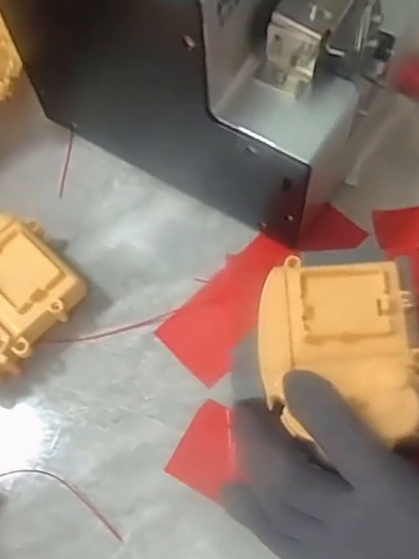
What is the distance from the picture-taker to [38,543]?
28.9 cm

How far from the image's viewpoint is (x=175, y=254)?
35.9 cm

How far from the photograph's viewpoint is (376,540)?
23.0 cm

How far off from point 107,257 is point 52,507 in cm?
15.1

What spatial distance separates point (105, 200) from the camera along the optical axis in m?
0.38

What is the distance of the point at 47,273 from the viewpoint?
324mm

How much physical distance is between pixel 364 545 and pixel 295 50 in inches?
9.01

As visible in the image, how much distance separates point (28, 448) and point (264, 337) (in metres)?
0.15

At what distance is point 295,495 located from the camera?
0.24 m

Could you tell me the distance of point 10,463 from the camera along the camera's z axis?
1.006 feet

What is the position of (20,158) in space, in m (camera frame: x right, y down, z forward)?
(-0.121, -0.074, 0.391)

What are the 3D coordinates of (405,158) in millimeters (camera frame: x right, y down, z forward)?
(118, -70, 374)

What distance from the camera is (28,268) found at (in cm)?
32.6

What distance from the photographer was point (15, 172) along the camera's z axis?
0.39m

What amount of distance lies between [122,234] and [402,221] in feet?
0.55

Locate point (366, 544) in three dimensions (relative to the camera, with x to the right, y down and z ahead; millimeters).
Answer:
(67, 113, 232)

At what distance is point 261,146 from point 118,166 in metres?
0.12

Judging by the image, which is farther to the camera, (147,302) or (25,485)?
(147,302)

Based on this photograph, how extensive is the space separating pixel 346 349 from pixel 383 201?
0.13 m
